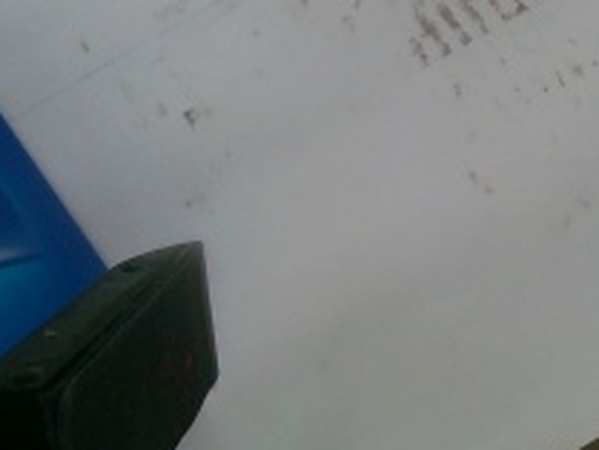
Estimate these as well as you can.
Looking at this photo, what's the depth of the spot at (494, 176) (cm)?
I'd estimate 31.1 cm.

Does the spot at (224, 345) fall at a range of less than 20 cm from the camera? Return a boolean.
false

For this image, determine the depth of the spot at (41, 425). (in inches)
Its depth is about 2.6 in.

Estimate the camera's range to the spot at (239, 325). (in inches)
13.0 in from the camera.

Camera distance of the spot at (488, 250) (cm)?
31.6 cm.

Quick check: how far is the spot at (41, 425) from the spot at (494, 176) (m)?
Estimated: 0.279 m.

